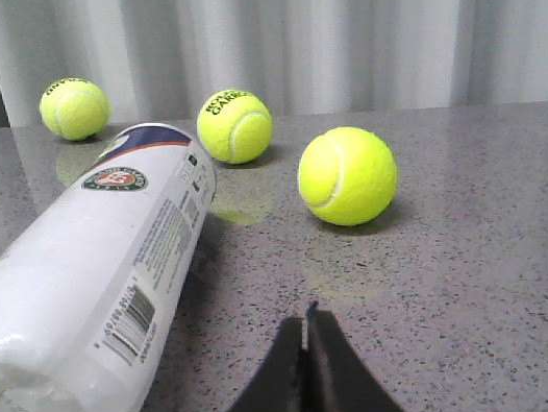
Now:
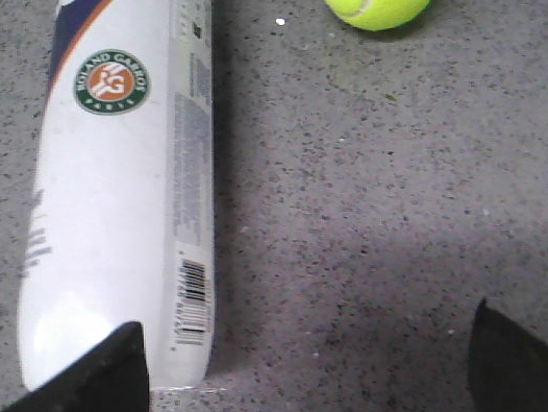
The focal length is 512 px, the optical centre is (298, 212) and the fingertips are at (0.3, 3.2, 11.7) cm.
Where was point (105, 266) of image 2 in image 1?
[56, 259]
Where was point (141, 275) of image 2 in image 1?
[89, 272]
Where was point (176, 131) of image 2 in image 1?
[159, 215]
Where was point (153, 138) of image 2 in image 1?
[138, 209]
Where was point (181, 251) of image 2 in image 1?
[135, 278]
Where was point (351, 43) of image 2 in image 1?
[327, 237]
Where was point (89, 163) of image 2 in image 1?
[76, 209]
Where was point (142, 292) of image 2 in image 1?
[84, 285]
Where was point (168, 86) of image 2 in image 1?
[162, 192]
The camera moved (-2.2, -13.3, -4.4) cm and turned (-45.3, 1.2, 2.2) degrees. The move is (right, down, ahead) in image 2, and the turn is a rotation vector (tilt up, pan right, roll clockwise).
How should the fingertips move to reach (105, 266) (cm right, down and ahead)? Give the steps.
In image 1: (56, 259)
Lens distortion: small
Without the rotation = (56, 259) rotated by (45.3, -1.2, -2.2) degrees = (-38, -206)
Shift in y = -206 - 266 = -472 px
Pixels from centre = -206 - 212 = -418 px
Depth = (focal length · move down - pixels from centre · move ahead) / shift = (512 · (-13.3) - (-418) · (-4.4)) / (-472) = (-6809.6 - 1839.2) / (-472) = -8648.8 / (-472) = 18.3 cm
Right of the camera = (x - centre x) · depth / focal length = (105 - 298) · 18.3 / 512 = -6.9 cm
Down from the camera = (y - centre y) · depth / focal length = (266 - 212) · 18.3 / 512 = 1.9 cm
Offset = (right, down, depth) - fingertips = (-6.9, 1.9, 18.3) - (0.3, 3.2, 11.7) = (-7.2, -1.3, 6.6) cm
Is that point where the fingertips would close? no
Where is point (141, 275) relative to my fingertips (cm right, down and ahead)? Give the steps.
In image 1: (89, 272)
Lens distortion: small
Without the rotation = (89, 272) rotated by (45.3, -1.2, -2.2) degrees = (12, -186)
Shift in y = -186 - 275 = -461 px
Pixels from centre = -186 - 212 = -398 px
Depth = (focal length · move down - pixels from centre · move ahead) / shift = (512 · (-13.3) - (-398) · (-4.4)) / (-461) = (-6809.6 - 1751.2) / (-461) = -8560.8 / (-461) = 18.6 cm
Right of the camera = (x - centre x) · depth / focal length = (141 - 298) · 18.6 / 512 = -5.7 cm
Down from the camera = (y - centre y) · depth / focal length = (275 - 212) · 18.6 / 512 = 2.3 cm
Offset = (right, down, depth) - fingertips = (-5.7, 2.3, 18.6) - (0.3, 3.2, 11.7) = (-6.0, -0.9, 6.9) cm
Is that point where the fingertips would close? no
